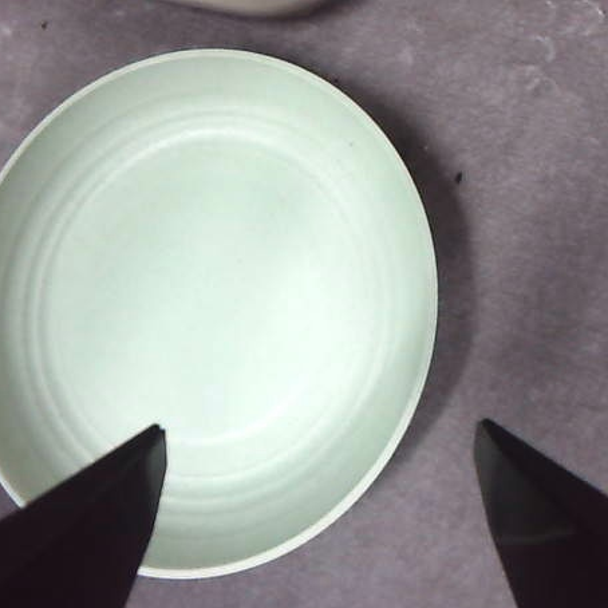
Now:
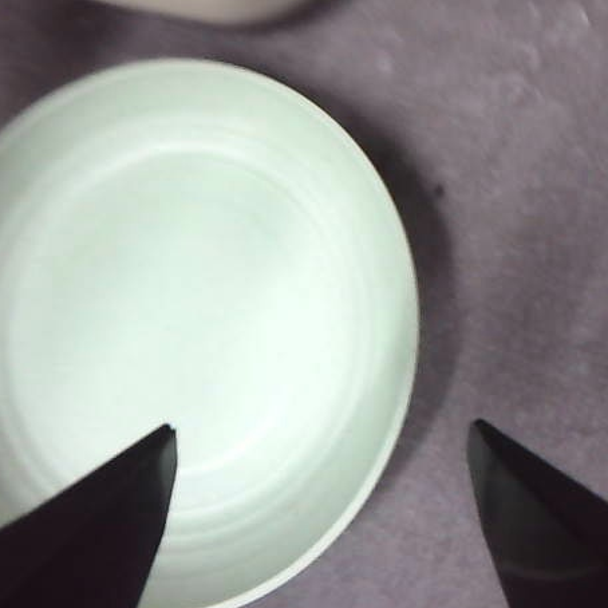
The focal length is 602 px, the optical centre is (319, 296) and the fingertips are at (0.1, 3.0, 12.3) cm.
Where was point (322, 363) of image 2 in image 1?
[343, 342]
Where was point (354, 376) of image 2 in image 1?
[374, 354]
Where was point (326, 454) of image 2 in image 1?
[347, 426]
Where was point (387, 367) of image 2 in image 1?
[406, 346]
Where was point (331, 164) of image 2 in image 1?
[356, 150]
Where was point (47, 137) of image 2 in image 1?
[84, 122]
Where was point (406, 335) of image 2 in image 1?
[425, 315]
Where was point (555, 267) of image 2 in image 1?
[568, 251]
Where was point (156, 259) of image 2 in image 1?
[186, 239]
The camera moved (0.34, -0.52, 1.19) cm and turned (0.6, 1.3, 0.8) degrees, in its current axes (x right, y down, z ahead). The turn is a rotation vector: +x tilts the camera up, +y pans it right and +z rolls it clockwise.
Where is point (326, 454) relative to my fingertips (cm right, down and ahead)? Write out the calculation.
Same point in image 1: (347, 426)
Lens distortion: small
Without the rotation = (347, 426) rotated by (-0.6, -1.3, -0.8) degrees = (335, 432)
Disparity in y = 432 - 454 = -22 px
Pixels from centre = 432 - 296 = 136 px
Depth = (focal length * move down - pixels from centre * move ahead) / disparity = (602 * (-0.52) - 136 * 1.19) / (-22) = (-313.04 - 161.84) / (-22) = -474.88 / (-22) = 21.6 cm
Right of the camera = (x - centre x) * depth / focal length = (326 - 319) * 21.6 / 602 = 0.3 cm
Down from the camera = (y - centre y) * depth / focal length = (454 - 296) * 21.6 / 602 = 5.7 cm
From the fingertips = (right, down, depth) - fingertips = (0.3, 5.7, 21.6) - (0.1, 3.0, 12.3) = (0.2, 2.7, 9.3) cm
If I closed now, would that point be between the fingertips? no
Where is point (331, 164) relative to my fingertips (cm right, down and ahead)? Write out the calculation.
Same point in image 1: (356, 150)
Lens distortion: small
Without the rotation = (356, 150) rotated by (-0.6, -1.3, -0.8) degrees = (340, 156)
Disparity in x = 340 - 331 = 9 px, too small to triangulate
Depth by eye: about 21.6 cm
Right of the camera = (x - centre x) * depth / focal length = (331 - 319) * 21.6 / 602 = 0.4 cm
Down from the camera = (y - centre y) * depth / focal length = (164 - 296) * 21.6 / 602 = -4.7 cm
From the fingertips = (right, down, depth) - fingertips = (0.4, -4.7, 21.6) - (0.1, 3.0, 12.3) = (0.3, -7.7, 9.3) cm
If I closed now, would that point be between the fingertips? no
